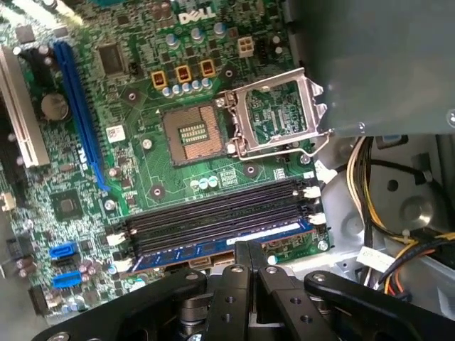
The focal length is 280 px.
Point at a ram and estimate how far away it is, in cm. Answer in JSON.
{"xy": [200, 250], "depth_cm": 20.6}
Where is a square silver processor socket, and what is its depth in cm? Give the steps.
Location: (193, 134)
Endpoints: (186, 108), (199, 160)
Apparent size = √((199 - 186)² + (160 - 108)²) = 54 px
Real size ≈ 4.1 cm
Distance = focal length · real size / apparent size = 280 · 4.1 / 54 = 21.3 cm
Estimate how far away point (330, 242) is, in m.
0.239
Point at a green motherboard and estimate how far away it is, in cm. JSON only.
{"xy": [143, 163], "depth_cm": 21.8}
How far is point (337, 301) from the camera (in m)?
0.099
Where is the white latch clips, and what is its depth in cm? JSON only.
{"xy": [316, 219], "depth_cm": 20.7}
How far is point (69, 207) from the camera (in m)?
0.220
